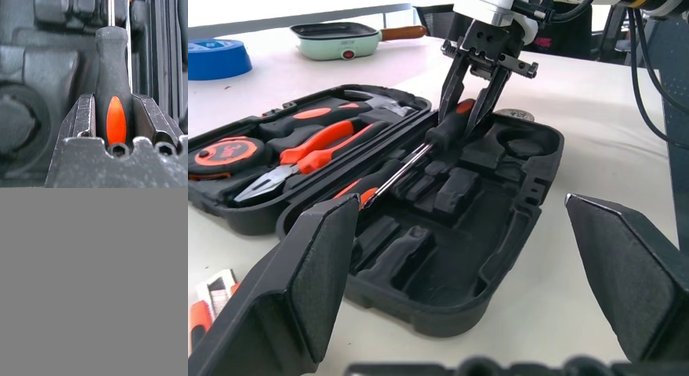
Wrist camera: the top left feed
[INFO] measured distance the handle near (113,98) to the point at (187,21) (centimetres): 9.9
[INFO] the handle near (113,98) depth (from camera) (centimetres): 8.0
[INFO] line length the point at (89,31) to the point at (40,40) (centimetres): 3.7
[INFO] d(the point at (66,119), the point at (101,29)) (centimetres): 5.5
